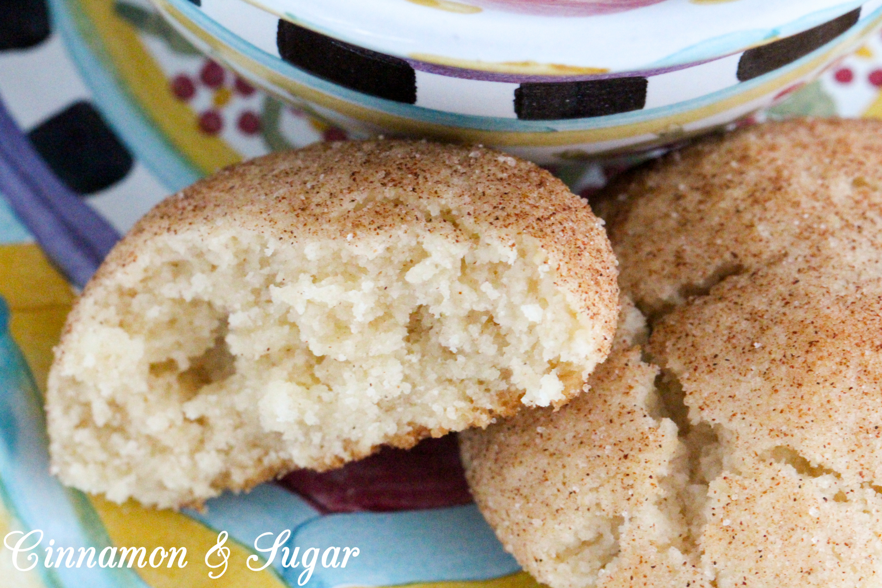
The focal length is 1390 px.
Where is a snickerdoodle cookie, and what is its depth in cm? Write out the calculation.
Location: (325, 317)
Edge pixels: (51, 396), (602, 238)
Apparent span = √((602 − 51)² + (396 − 238)²) = 573 px
Actual span ≈ 6.5 cm
Distance from the camera = focal length × actual span / apparent span = 1390 × 6.5 / 573 = 15.8 cm
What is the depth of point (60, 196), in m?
0.20
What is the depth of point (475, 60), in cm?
14.3
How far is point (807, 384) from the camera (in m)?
0.15
